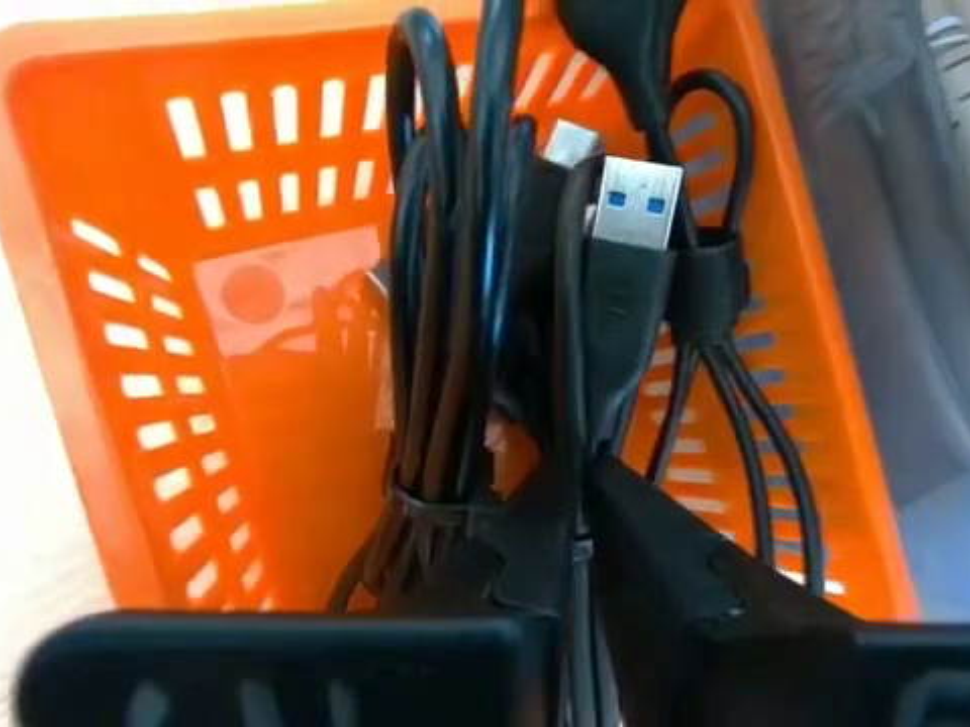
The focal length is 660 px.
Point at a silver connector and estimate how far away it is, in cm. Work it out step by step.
Location: (641, 182)
Endpoints: (631, 242), (644, 163)
Apparent size = sqrt((644 - 631)^2 + (242 - 163)^2) = 80 px
Actual size: about 1.2 cm
Distance = focal length * actual size / apparent size = 660 * 1.2 / 80 = 9.9 cm
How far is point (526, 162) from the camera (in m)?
0.099
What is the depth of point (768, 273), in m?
0.113
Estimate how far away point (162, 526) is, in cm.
8.3
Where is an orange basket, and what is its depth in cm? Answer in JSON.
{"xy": [178, 144], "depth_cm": 9.9}
